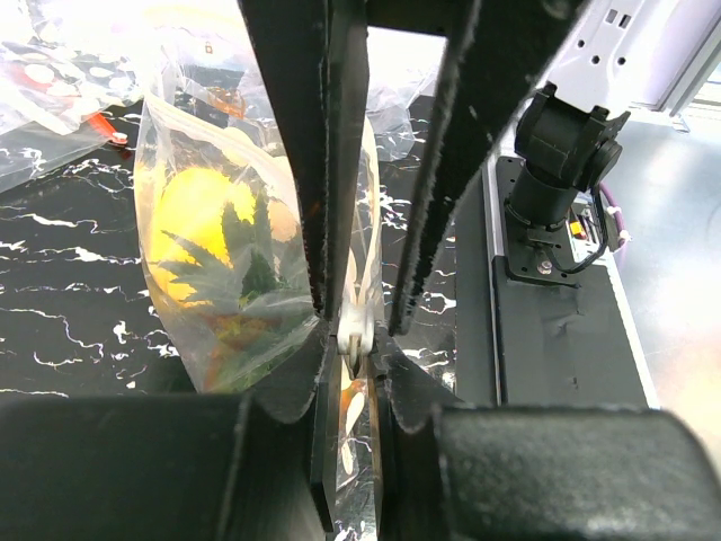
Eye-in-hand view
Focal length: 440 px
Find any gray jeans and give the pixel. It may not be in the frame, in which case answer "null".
null

How far back from the lens is the spot at (592, 206)?
515 millimetres

Looking at this photo, what's the depth of the pale zipper seen at (356, 325)? It may not be in the frame, in which case answer "null".
116 millimetres

